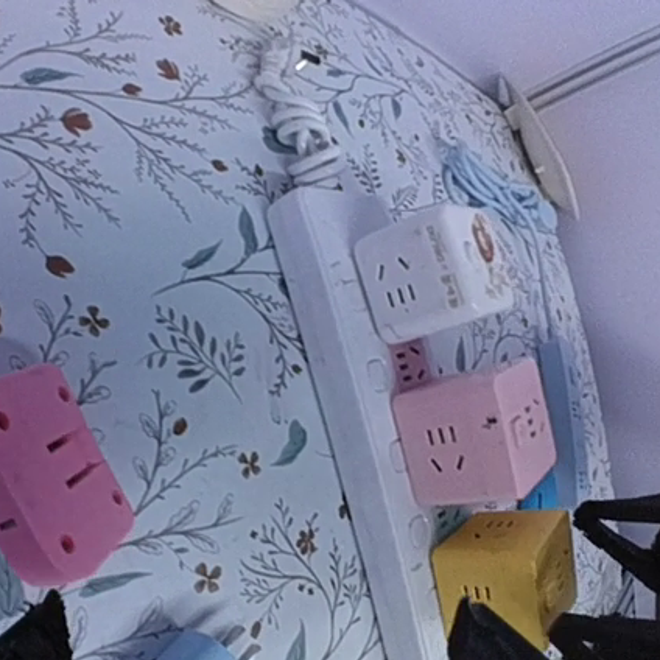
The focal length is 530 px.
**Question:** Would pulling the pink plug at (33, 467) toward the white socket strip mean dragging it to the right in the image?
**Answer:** Yes.

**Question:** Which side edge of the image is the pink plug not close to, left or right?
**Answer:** Right.

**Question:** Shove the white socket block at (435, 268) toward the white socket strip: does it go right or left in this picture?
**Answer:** Left.

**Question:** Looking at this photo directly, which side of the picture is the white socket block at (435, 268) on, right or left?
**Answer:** Right.

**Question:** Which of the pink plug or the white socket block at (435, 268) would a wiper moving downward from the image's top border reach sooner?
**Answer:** The white socket block.

